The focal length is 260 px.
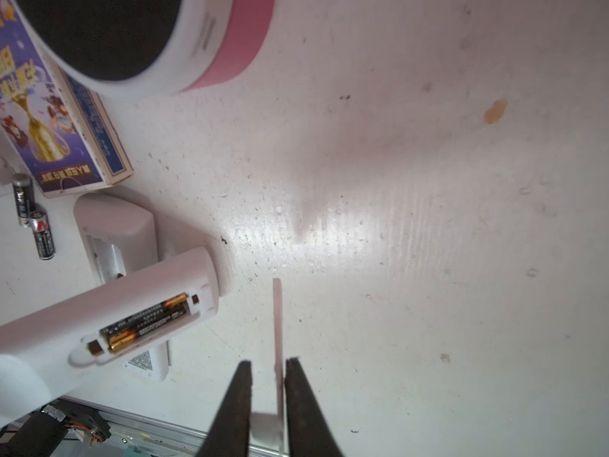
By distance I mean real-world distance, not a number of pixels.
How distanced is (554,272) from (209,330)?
0.216 meters

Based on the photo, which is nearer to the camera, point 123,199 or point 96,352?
point 96,352

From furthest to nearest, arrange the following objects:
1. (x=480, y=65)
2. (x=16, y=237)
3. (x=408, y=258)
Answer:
(x=16, y=237), (x=408, y=258), (x=480, y=65)

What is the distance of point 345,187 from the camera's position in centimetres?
13.0

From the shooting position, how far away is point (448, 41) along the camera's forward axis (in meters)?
0.099

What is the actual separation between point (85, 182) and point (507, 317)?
0.242 m

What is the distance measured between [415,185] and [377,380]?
0.143 metres

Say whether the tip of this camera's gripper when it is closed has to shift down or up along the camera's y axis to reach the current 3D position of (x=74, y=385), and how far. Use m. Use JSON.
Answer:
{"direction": "down", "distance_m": 0.030}

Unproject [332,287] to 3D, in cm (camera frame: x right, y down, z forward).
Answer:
(1.6, 3.4, 16.2)

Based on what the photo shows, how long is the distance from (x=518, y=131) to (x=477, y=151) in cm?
1.3

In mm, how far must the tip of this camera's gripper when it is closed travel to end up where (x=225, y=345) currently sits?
138

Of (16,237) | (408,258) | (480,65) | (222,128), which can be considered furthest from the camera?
(16,237)

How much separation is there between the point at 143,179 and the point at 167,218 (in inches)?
1.02

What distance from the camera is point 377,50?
103 millimetres

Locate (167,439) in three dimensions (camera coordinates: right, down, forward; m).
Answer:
(-0.200, 0.288, 0.348)

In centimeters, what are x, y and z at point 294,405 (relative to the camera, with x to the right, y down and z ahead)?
(-0.3, 4.6, 7.1)

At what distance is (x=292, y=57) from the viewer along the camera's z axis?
106 mm

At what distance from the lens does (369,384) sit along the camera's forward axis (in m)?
0.203

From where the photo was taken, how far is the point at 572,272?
0.444ft

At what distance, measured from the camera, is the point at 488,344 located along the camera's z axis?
16.4 cm

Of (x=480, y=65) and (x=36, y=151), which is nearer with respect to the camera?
(x=480, y=65)

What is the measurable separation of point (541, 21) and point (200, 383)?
1.058 feet

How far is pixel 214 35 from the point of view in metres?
0.066

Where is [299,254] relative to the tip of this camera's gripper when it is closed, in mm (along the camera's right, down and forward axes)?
(10, -35, 60)

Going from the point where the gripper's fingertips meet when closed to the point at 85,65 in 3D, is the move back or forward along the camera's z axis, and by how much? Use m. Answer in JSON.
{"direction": "back", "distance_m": 0.030}

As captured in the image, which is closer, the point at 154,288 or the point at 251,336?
the point at 154,288

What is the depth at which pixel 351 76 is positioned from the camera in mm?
108
